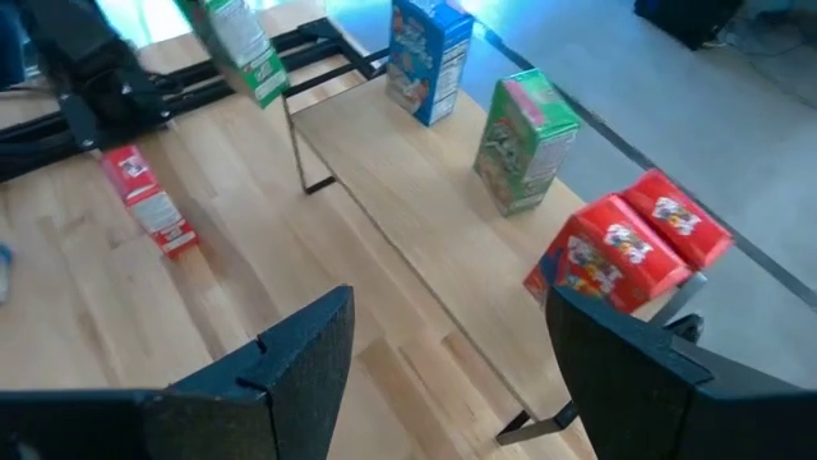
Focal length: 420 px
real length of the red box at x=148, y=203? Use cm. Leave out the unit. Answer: 13.5
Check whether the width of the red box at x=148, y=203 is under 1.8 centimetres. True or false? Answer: false
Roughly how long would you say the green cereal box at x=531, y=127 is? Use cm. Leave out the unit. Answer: 13.2
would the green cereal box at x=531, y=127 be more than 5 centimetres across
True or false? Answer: true
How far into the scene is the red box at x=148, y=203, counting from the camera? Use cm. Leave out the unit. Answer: 43.5
